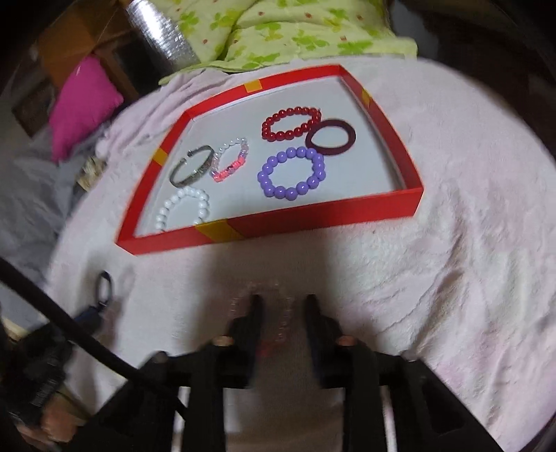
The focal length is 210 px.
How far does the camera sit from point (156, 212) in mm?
209

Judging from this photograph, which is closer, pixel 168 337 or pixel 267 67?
pixel 168 337

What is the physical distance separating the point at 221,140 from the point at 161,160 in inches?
3.61

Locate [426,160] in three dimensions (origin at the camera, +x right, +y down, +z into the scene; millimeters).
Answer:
(132, -77, 151)

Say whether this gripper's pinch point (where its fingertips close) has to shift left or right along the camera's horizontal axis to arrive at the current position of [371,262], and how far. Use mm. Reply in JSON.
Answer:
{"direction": "right", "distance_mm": 55}

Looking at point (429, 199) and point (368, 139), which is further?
point (368, 139)

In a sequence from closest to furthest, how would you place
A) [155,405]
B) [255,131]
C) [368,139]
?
[155,405], [368,139], [255,131]

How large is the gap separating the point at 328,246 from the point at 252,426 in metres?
0.129

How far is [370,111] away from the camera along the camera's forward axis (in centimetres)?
17.2

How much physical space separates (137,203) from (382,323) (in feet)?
0.856

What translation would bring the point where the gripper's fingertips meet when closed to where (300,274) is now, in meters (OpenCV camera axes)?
(0.011, -0.018, 0.005)

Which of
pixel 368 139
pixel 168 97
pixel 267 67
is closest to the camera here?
pixel 368 139

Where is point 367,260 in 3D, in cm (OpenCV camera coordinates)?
(5.4, 1.0, 12.6)

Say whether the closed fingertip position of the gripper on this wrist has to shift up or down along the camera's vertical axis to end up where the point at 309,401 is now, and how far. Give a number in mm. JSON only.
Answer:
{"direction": "down", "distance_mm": 52}

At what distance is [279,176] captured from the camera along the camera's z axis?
17.3 centimetres

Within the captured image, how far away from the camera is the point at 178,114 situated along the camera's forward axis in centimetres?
40.2

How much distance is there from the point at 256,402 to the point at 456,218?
0.187m

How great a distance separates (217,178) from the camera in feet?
0.629

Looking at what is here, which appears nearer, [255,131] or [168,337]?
[168,337]

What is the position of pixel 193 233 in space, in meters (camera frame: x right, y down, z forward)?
(-0.065, -0.009, 0.149)

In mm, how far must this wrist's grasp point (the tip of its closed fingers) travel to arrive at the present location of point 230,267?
48

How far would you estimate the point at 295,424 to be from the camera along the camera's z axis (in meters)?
0.092

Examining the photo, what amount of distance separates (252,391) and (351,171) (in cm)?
17.3

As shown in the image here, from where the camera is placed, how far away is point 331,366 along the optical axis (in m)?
0.069

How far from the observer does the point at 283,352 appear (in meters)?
0.115

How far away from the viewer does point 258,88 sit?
0.874 feet

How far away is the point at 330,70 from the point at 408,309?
32.6 centimetres
